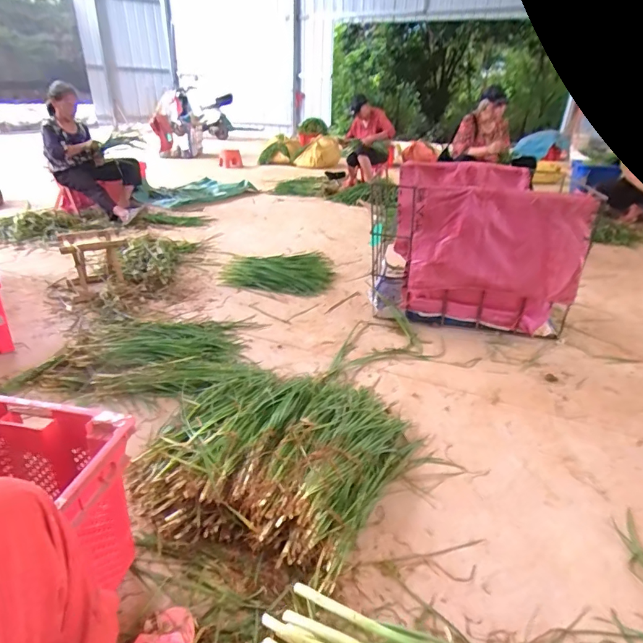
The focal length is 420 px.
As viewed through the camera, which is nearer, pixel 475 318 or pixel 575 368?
pixel 575 368

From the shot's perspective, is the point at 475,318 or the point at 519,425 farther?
the point at 475,318

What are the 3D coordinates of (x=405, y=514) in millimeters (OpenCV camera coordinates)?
(189, 435, 957)

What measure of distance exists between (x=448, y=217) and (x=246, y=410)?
97.6 centimetres

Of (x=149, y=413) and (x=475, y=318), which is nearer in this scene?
(x=149, y=413)

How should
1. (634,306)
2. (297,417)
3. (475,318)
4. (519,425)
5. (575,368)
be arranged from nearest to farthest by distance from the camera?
1. (297,417)
2. (519,425)
3. (575,368)
4. (475,318)
5. (634,306)

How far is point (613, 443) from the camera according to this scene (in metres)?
1.167

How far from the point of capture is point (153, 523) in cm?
91.7

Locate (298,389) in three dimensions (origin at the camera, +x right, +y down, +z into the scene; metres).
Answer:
(-0.067, 0.203, 1.257)

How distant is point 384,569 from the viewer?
0.841 m

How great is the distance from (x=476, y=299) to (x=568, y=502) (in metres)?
0.849

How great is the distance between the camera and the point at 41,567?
42.5cm

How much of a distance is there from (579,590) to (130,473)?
3.235ft

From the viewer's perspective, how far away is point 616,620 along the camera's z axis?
0.765 metres

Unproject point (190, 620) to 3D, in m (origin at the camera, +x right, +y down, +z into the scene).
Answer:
(-0.228, 0.522, 0.740)

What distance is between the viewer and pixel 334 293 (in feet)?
6.652

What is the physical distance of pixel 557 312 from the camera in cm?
185.1

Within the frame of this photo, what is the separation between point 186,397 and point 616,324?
177.5 centimetres

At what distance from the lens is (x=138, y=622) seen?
2.430 feet

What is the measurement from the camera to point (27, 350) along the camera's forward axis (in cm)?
153.3

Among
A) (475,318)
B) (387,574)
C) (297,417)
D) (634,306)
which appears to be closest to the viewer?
(387,574)

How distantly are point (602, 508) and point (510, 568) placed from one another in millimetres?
306

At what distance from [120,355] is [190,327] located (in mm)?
301
